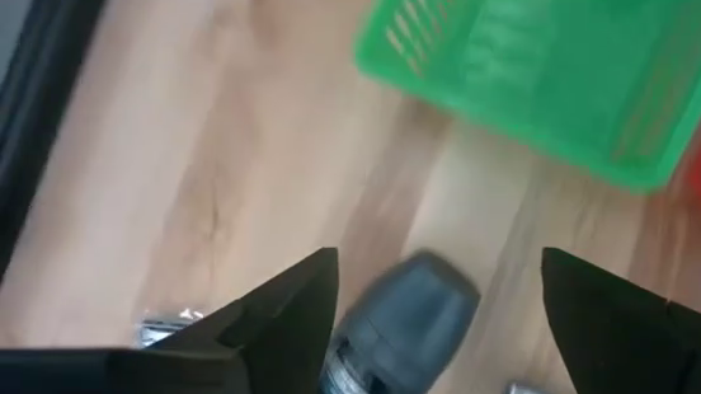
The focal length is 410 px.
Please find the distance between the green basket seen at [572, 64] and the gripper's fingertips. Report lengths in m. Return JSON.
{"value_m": 0.127}

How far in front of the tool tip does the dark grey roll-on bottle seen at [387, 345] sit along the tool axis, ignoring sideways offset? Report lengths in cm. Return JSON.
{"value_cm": 2.7}

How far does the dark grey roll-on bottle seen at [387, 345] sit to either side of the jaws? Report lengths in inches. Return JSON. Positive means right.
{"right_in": -0.7}

